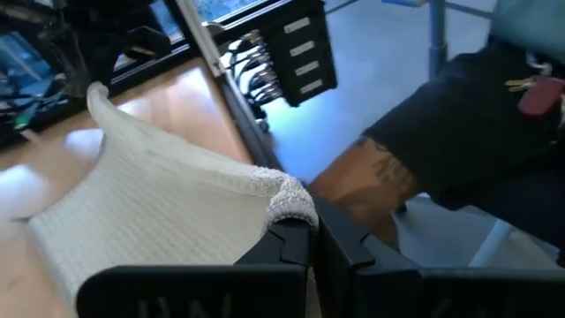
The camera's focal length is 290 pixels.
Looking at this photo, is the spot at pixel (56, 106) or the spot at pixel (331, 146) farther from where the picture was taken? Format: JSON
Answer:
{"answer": "spot at pixel (331, 146)"}
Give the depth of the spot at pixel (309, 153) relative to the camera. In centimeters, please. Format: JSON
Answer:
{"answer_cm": 124.5}
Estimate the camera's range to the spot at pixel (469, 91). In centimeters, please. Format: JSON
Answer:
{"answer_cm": 47.6}
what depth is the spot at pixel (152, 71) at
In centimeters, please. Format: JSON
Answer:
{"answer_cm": 49.7}
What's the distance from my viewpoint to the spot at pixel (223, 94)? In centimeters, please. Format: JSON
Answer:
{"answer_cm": 39.1}
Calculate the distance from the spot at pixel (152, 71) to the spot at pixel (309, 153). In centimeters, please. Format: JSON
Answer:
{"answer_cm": 83.0}
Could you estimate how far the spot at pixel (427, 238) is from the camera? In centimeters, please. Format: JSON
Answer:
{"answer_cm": 89.3}
